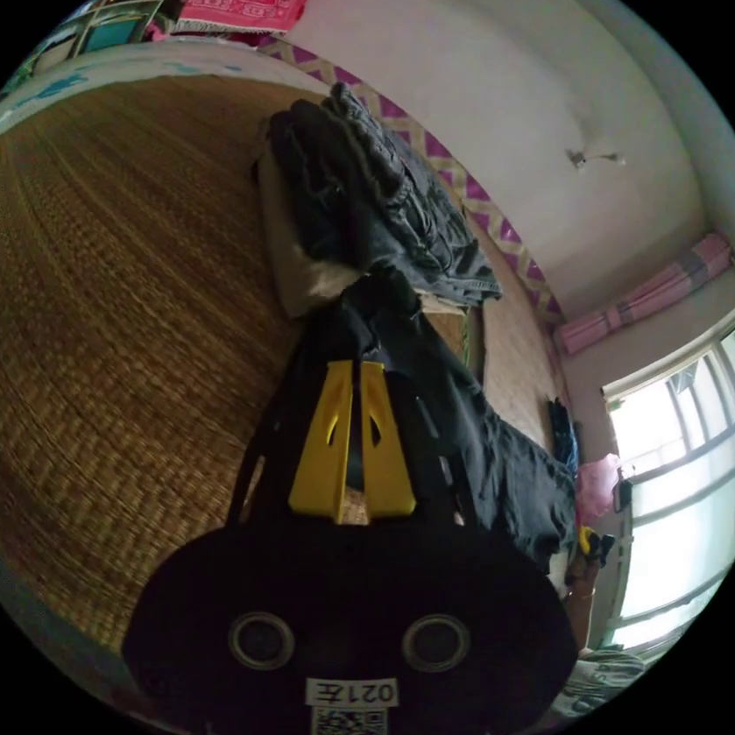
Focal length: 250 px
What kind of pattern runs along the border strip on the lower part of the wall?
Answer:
It has a purple and cream geometric pattern of triangles or diamonds.
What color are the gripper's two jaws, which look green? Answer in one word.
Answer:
Yellow
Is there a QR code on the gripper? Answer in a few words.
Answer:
Yes, there is one.
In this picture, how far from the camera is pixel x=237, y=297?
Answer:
22.5 cm
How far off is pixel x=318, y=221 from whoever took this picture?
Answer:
23.1 cm
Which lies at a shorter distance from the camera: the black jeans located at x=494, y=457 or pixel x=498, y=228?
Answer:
the black jeans located at x=494, y=457
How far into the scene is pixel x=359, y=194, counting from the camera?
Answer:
21.2 cm
